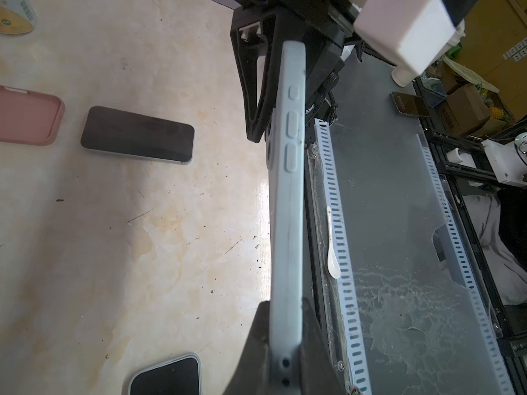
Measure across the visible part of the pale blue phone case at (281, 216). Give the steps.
True span ~ 1.2 cm
Edges: (270, 216), (303, 216)
Span in pixels = 303 - 270 = 33 px
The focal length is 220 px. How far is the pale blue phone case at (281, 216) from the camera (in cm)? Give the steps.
Depth = focal length * true span / span in pixels = 220 * 1.2 / 33 = 8.0 cm
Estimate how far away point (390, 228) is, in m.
0.496
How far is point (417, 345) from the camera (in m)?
0.412
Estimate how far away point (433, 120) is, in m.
0.766
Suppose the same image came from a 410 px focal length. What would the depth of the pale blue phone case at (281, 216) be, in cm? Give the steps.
Depth = focal length * true span / span in pixels = 410 * 1.2 / 33 = 14.9 cm
